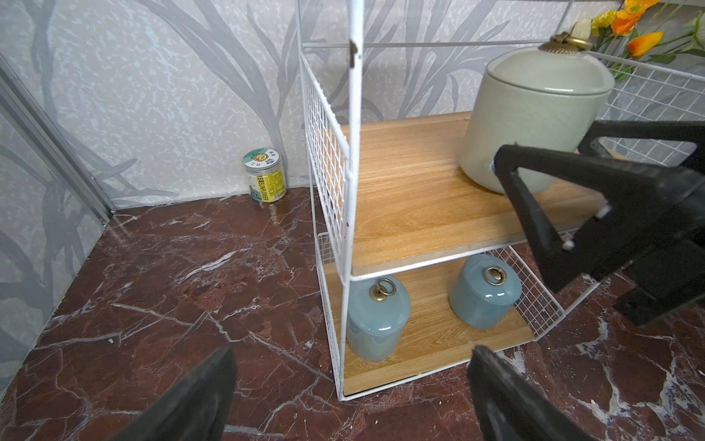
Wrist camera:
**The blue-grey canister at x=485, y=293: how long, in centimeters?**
About 9.9 cm.

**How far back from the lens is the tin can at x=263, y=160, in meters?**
0.529 m from the camera.

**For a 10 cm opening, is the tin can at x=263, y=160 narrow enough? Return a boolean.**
true

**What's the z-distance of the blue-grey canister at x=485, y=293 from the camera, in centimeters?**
Roughly 32.1 cm from the viewpoint.

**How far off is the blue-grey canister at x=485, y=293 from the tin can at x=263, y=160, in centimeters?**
About 46.9 cm.

